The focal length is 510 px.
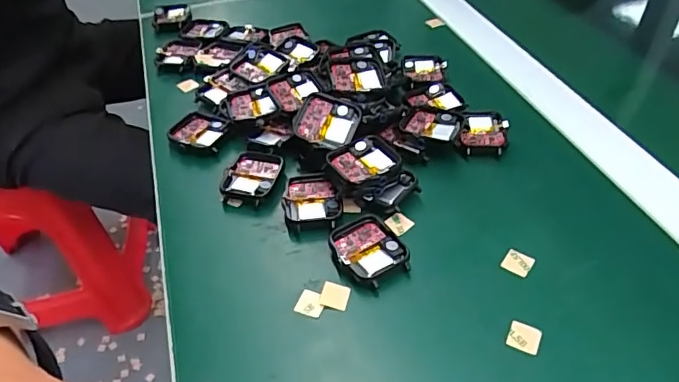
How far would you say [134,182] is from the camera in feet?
2.329

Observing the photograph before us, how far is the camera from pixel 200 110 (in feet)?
1.362

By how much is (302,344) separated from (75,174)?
0.563 m

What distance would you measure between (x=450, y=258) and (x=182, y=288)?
0.158 meters

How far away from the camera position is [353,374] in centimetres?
26.0

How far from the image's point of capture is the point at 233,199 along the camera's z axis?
13.54 inches

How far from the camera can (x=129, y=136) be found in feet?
2.362

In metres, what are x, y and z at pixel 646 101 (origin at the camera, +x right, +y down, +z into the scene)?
(0.554, -0.162, 0.921)

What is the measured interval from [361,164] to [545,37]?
142.4cm

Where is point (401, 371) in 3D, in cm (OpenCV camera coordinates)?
(3.1, 9.2, 26.0)

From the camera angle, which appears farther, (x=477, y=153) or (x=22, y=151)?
(x=22, y=151)

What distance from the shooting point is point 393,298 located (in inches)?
11.43

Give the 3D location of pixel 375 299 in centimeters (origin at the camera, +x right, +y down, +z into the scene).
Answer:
(2.1, 6.2, 29.2)

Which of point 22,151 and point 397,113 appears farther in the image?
point 22,151

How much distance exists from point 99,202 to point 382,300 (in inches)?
22.49

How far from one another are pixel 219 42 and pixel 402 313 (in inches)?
12.68

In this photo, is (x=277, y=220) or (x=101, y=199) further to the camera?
(x=101, y=199)

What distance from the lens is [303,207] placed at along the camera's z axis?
0.331 meters

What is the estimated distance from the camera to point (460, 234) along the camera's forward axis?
0.318 m

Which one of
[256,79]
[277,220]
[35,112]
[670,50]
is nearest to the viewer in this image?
[277,220]

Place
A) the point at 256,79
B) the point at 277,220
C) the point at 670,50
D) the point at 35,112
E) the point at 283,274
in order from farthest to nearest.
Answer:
the point at 670,50 → the point at 35,112 → the point at 256,79 → the point at 277,220 → the point at 283,274

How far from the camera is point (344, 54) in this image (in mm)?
400

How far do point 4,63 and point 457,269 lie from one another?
634mm
